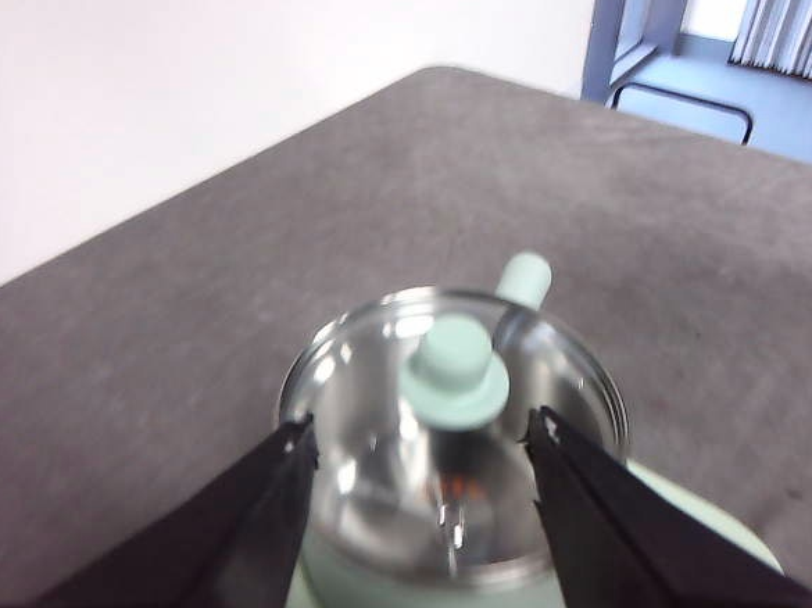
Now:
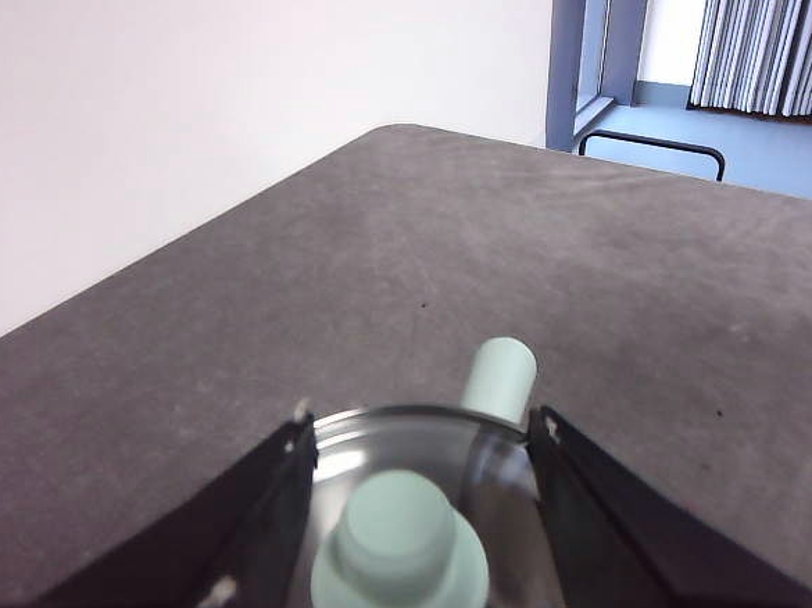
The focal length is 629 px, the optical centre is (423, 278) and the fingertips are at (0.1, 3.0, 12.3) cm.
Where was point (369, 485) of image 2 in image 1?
[441, 321]
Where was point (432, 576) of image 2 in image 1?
[474, 380]
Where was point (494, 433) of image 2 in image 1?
[519, 314]
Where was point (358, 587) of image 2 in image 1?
[427, 381]
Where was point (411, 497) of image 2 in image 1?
[468, 330]
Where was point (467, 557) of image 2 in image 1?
[496, 376]
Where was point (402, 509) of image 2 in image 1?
[462, 335]
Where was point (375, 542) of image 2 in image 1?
[444, 350]
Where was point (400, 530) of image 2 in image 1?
[460, 346]
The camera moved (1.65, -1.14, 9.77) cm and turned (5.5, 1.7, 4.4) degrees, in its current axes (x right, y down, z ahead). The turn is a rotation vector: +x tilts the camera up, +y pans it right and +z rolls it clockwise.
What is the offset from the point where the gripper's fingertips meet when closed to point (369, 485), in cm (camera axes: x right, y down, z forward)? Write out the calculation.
Match in image 1: (441, 321)
Lens distortion: small
With the camera's turn undone = (441, 321) rotated by (-5.5, -1.7, -4.4) degrees = (428, 381)
Disparity in y = 381 - 485 = -104 px
Pixels from centre = 381 - 278 = 103 px
Depth = (focal length * move down - pixels from centre * move ahead) / disparity = (629 * (-1.14) - 103 * 9.77) / (-104) = (-717.06 - 1006.31) / (-104) = -1723.37 / (-104) = 16.6 cm
Right of the camera = (x - centre x) * depth / focal length = (369 - 423) * 16.6 / 629 = -1.4 cm
Down from the camera = (y - centre y) * depth / focal length = (485 - 278) * 16.6 / 629 = 5.5 cm
Offset = (right, down, depth) - fingertips = (-1.4, 5.5, 16.6) - (0.1, 3.0, 12.3) = (-1.5, 2.5, 4.3) cm
Would the fingertips close on that exact spot? no
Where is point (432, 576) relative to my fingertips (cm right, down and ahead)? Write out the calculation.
Match in image 1: (474, 380)
Lens distortion: small
With the camera's turn undone = (474, 380) rotated by (-5.5, -1.7, -4.4) degrees = (466, 439)
Disparity in y = 439 - 576 = -137 px
Pixels from centre = 439 - 278 = 161 px
Depth = (focal length * move down - pixels from centre * move ahead) / disparity = (629 * (-1.14) - 161 * 9.77) / (-137) = (-717.06 - 1572.97) / (-137) = -2290.03 / (-137) = 16.7 cm
Right of the camera = (x - centre x) * depth / focal length = (432 - 423) * 16.7 / 629 = 0.2 cm
Down from the camera = (y - centre y) * depth / focal length = (576 - 278) * 16.7 / 629 = 7.9 cm
Offset = (right, down, depth) - fingertips = (0.2, 7.9, 16.7) - (0.1, 3.0, 12.3) = (0.1, 4.9, 4.4) cm
Would the fingertips close on that exact spot? no
